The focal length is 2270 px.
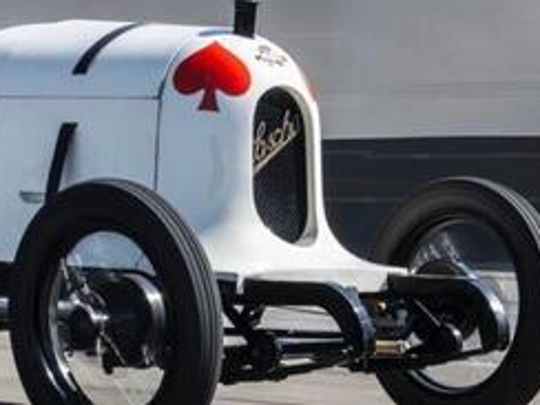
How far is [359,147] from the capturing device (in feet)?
53.8

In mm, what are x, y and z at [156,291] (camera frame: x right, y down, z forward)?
(-321, 249, 6403)

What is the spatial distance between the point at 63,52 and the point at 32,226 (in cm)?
84

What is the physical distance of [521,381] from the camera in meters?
7.22

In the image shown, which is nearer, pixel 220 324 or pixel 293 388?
pixel 220 324

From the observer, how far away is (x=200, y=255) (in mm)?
6329

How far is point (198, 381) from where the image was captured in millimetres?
6218

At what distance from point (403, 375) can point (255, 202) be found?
0.84m

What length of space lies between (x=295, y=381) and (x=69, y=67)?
218 centimetres

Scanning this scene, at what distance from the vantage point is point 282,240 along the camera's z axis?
23.9 ft

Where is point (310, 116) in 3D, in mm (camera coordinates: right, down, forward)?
(133, -281, 7431)

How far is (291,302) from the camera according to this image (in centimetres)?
678

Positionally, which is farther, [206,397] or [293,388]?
[293,388]

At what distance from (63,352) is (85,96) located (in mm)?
912

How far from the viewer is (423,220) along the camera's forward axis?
25.2 feet

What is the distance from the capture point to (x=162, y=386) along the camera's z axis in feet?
20.7

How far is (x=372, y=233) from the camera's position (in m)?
15.9

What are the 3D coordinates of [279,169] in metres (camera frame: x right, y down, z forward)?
(0.03, -0.11, 7.37)

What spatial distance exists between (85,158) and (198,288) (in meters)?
1.06

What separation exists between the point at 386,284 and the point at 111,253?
3.29ft
